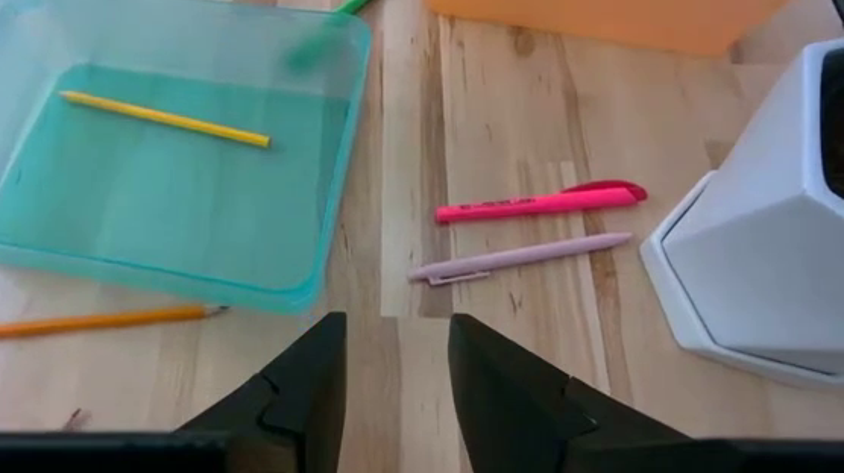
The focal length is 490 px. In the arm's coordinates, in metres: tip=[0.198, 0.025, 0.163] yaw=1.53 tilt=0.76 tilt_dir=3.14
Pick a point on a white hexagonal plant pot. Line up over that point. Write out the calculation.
White hexagonal plant pot: at (768, 264)
Going straight down, the gripper lands at: (391, 416)
Gap right in the image ≈ 0.161 m
Gap up in the image ≈ 0.053 m
Image right, in the arm's axes = (cos(yaw), sin(yaw)) = (cos(1.53), sin(1.53)) = (0.041, 0.999)
Image up, in the arm's axes = (-sin(yaw), cos(yaw)) = (-0.999, 0.041)
Move = gap right · image right + gap up · image up = 0.161 · (0.041, 0.999) + 0.053 · (-0.999, 0.041) = (-0.046, 0.163) m
Goal = tip + move = (0.198, 0.025) + (-0.046, 0.163) = (0.152, 0.188) m
Distance to move = √((-0.046)² + 0.163²) = 0.169 m
Lined up before moving (within 0.02 m)? 0.169 ≥ 0.02, so no
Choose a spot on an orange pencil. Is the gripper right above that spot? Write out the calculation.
Orange pencil: at (64, 328)
Going straight down, the gripper lands at: (391, 416)
Gap right in the image ≈ -0.199 m
Gap up in the image ≈ 0.051 m
Image right, in the arm's axes = (cos(yaw), sin(yaw)) = (cos(1.53), sin(1.53)) = (0.041, 0.999)
Image up, in the arm's axes = (-sin(yaw), cos(yaw)) = (-0.999, 0.041)
Move = gap right · image right + gap up · image up = -0.199 · (0.041, 0.999) + 0.051 · (-0.999, 0.041) = (-0.059, -0.197) m
Goal = tip + move = (0.198, 0.025) + (-0.059, -0.197) = (0.139, -0.172) m
Distance to move = √((-0.059)² + (-0.197)²) = 0.206 m
Lined up (within 0.02 m)? 0.206 ≥ 0.02, so no
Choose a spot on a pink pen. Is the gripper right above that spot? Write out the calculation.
Pink pen: at (539, 205)
Going straight down, the gripper lands at: (391, 416)
Gap right in the image ≈ 0.099 m
Gap up in the image ≈ 0.129 m
Image right, in the arm's axes = (cos(yaw), sin(yaw)) = (cos(1.53), sin(1.53)) = (0.041, 0.999)
Image up, in the arm's axes = (-sin(yaw), cos(yaw)) = (-0.999, 0.041)
Move = gap right · image right + gap up · image up = 0.099 · (0.041, 0.999) + 0.129 · (-0.999, 0.041) = (-0.125, 0.104) m
Goal = tip + move = (0.198, 0.025) + (-0.125, 0.104) = (0.073, 0.129) m
Distance to move = √((-0.125)² + 0.104²) = 0.163 m
Lined up (within 0.02 m)? 0.163 ≥ 0.02, so no
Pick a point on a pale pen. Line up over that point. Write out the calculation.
Pale pen: at (518, 259)
Going straight down, the gripper lands at: (391, 416)
Gap right in the image ≈ 0.081 m
Gap up in the image ≈ 0.093 m
Image right, in the arm's axes = (cos(yaw), sin(yaw)) = (cos(1.53), sin(1.53)) = (0.041, 0.999)
Image up, in the arm's axes = (-sin(yaw), cos(yaw)) = (-0.999, 0.041)
Move = gap right · image right + gap up · image up = 0.081 · (0.041, 0.999) + 0.093 · (-0.999, 0.041) = (-0.090, 0.085) m
Goal = tip + move = (0.198, 0.025) + (-0.090, 0.085) = (0.108, 0.110) m
Distance to move = √((-0.090)² + 0.085²) = 0.124 m
Lined up before moving (within 0.02 m)? 0.124 ≥ 0.02, so no
